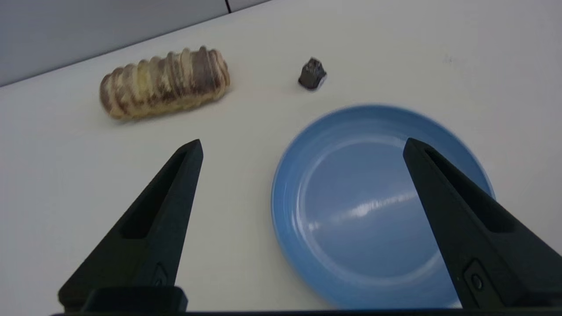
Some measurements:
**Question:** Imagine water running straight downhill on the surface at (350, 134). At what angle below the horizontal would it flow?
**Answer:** About 25°.

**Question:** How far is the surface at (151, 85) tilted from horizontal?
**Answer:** About 21°.

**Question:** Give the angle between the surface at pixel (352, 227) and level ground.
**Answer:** About 2°.

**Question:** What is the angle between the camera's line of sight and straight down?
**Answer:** About 24°.

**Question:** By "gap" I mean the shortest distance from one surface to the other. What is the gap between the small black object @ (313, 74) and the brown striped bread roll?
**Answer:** About 0.083 metres.

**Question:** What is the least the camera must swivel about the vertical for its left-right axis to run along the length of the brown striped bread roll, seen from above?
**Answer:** About 13°.

